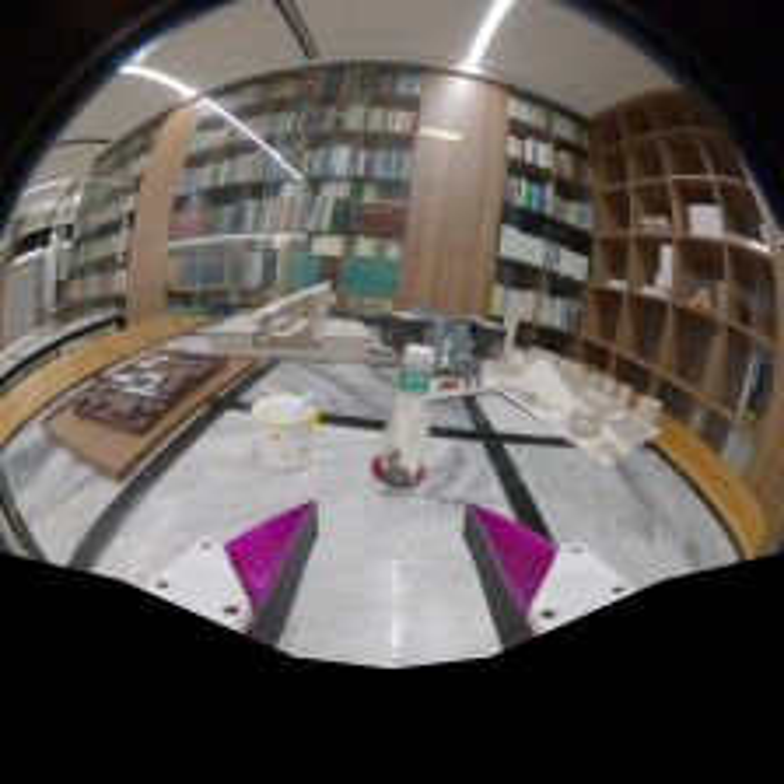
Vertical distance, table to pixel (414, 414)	12.5cm.
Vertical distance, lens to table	30.2cm.
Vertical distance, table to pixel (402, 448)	7.3cm.
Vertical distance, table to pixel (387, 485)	0.0cm.
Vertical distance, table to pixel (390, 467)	3.8cm.
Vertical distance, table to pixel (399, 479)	1.9cm.
